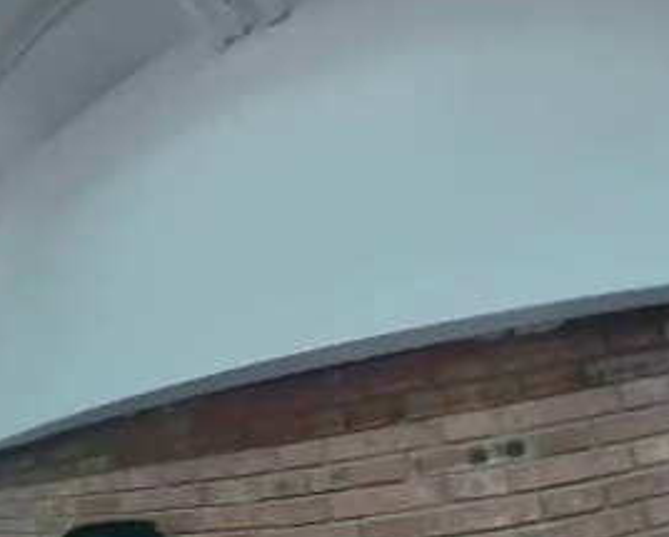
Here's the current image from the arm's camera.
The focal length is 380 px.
Estimate the distance from the camera to point column 440, row 373. Use inches. Round it.
27 inches
Give me the range from the camera to point column 233, row 86. Use inches. Round it.
52 inches
Nearer to camera: point column 525, row 453, or point column 438, row 206?
point column 525, row 453
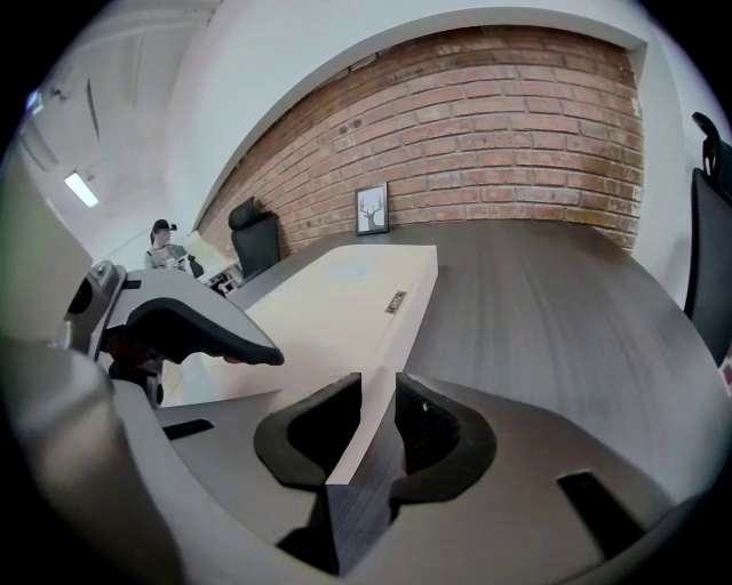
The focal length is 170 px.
Estimate the distance from the camera to point column 244, row 191. Use inches. Round it.
40 inches
Give me the range from the camera to point column 297, row 192. Use inches. Round it.
32 inches
Nearer to camera: point column 279, row 189, or point column 459, row 154?
point column 459, row 154
